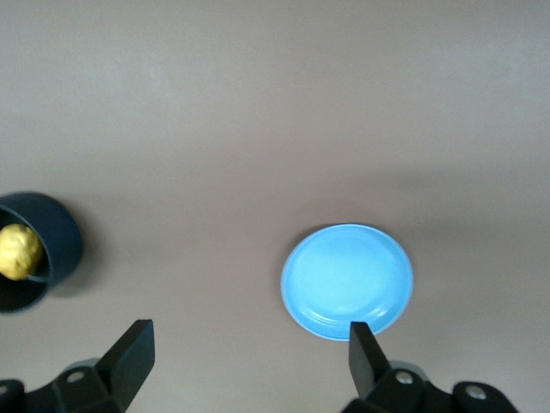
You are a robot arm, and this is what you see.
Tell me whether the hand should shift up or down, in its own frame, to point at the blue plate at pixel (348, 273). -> down
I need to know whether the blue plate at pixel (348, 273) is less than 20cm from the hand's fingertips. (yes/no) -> no
